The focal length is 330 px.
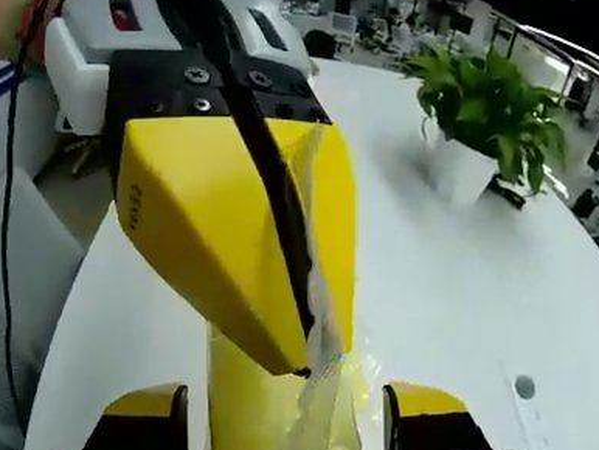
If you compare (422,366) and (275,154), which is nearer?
(275,154)

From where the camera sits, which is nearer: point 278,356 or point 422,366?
point 278,356

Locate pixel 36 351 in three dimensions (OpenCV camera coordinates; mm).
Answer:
(-318, 148, 280)

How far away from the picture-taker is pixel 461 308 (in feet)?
1.419

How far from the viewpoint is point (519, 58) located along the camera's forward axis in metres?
4.218

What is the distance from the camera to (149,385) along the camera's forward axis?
28.3 cm

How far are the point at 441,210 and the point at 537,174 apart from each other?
0.231m

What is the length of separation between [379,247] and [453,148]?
11.00 inches

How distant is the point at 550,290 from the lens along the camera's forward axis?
493mm

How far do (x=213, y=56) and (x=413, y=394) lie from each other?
0.113m

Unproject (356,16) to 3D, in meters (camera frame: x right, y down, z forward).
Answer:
(0.993, -3.560, 4.712)

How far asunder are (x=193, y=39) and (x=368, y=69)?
180.6 centimetres

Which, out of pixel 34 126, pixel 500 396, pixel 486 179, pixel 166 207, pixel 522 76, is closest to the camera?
pixel 166 207

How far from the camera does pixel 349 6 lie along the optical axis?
15.496 ft

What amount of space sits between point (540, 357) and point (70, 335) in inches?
25.59

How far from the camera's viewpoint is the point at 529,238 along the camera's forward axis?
24.28 inches

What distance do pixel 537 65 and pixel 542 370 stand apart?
241.50 inches

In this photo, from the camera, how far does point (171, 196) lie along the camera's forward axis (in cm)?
4.8

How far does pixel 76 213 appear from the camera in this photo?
1472mm

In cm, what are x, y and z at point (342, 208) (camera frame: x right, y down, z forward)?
(0.9, -0.3, 6.7)

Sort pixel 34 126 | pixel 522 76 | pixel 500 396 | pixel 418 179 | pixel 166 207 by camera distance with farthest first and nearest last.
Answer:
pixel 34 126 > pixel 418 179 > pixel 522 76 > pixel 500 396 > pixel 166 207

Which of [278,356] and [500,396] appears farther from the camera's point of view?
[500,396]

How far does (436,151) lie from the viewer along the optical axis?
2.174ft
